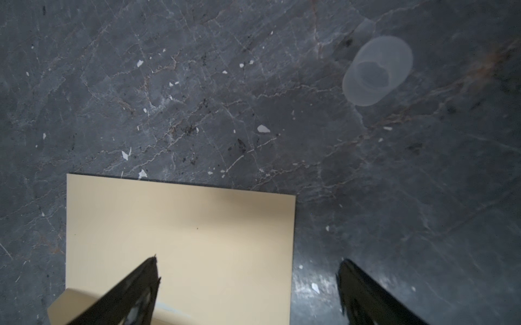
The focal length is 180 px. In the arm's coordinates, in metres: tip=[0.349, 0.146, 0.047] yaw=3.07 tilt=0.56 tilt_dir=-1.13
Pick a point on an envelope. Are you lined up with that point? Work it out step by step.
Envelope: pixel (181, 225)
Spot straight below the gripper: (261, 239)
Error right in the picture ~ -0.066 m
Error up in the picture ~ 0.004 m
Picture right, in the arm's axes = (cos(yaw), sin(yaw)) = (cos(3.07), sin(3.07)) = (-0.997, 0.072)
Picture up, in the arm's axes = (-sin(yaw), cos(yaw)) = (-0.072, -0.997)
Move = error right * picture right + error up * picture up = -0.066 * (-0.997, 0.072) + 0.004 * (-0.072, -0.997) = (0.066, -0.009) m
Goal = tip + move = (0.349, 0.146) + (0.066, -0.009) = (0.415, 0.137) m
Distance to move = sqrt(0.066**2 + (-0.009)**2) = 0.067 m
Lined up (within 0.02 m)? 0.067 >= 0.02, so no
